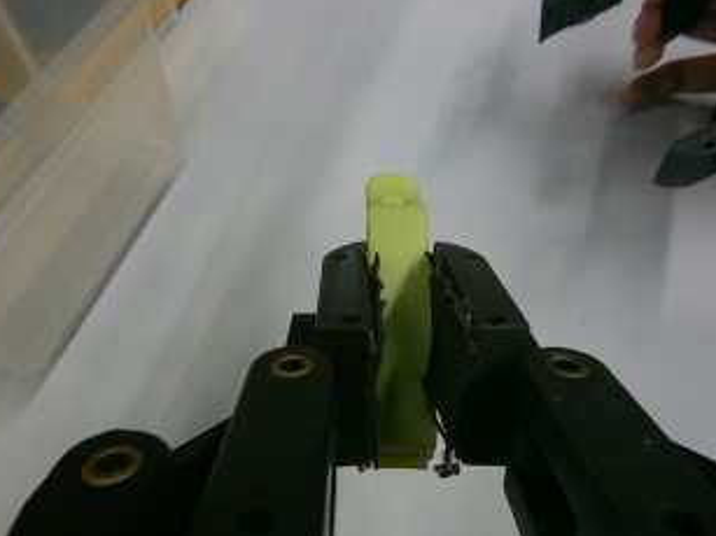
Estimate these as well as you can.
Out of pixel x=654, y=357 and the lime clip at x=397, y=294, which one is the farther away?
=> Looking at pixel x=654, y=357 and the lime clip at x=397, y=294, the one further back is pixel x=654, y=357.
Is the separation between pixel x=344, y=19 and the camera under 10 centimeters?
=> No
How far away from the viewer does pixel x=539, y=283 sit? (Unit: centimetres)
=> Pixel x=539, y=283 appears at a camera distance of 23.5 centimeters.
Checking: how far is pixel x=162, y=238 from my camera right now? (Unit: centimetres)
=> The estimated depth of pixel x=162, y=238 from the camera is 22.8 centimeters.
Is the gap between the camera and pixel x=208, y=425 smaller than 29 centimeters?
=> Yes
